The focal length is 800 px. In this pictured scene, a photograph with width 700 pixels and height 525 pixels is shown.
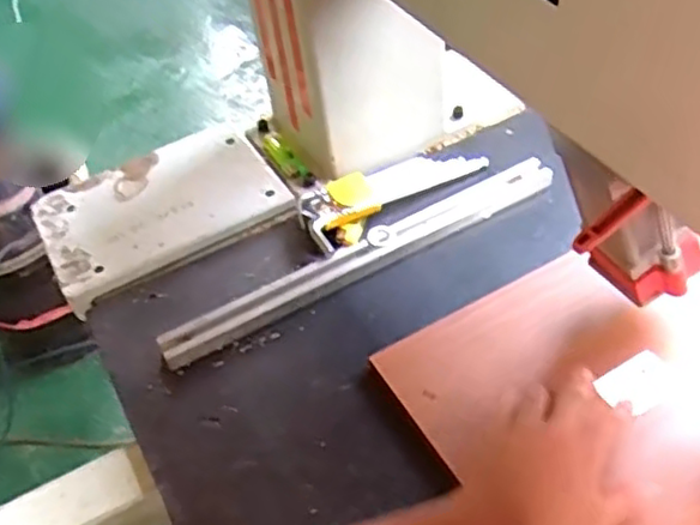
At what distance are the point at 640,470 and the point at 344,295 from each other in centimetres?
30.8

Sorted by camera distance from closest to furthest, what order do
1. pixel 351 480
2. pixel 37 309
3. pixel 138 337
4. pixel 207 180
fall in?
pixel 351 480
pixel 138 337
pixel 207 180
pixel 37 309

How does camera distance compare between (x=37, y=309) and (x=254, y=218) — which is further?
(x=37, y=309)

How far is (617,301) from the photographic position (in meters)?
0.693

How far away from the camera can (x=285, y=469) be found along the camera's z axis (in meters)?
0.668

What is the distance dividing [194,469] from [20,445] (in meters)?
1.309

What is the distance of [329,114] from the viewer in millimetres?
805

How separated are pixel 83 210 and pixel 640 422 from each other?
2.027ft

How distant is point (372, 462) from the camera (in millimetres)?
665

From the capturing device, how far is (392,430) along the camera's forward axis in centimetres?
67.9

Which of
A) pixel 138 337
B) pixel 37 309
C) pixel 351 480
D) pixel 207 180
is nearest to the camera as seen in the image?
pixel 351 480

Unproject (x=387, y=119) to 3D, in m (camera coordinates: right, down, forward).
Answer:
(0.040, -0.154, 0.852)

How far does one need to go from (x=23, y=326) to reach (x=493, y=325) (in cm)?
130.9

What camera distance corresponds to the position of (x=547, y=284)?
711 mm

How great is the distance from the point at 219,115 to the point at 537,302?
197.3 cm

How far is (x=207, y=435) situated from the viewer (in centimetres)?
69.1

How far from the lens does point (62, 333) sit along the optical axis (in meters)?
1.778

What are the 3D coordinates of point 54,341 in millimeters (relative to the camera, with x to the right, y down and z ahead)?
(-663, 176, 1785)

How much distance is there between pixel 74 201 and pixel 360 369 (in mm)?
405

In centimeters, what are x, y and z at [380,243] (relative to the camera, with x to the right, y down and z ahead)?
(3.1, -1.9, 79.4)

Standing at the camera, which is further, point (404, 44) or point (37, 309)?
point (37, 309)

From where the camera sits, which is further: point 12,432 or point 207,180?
point 12,432

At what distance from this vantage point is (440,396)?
2.174ft
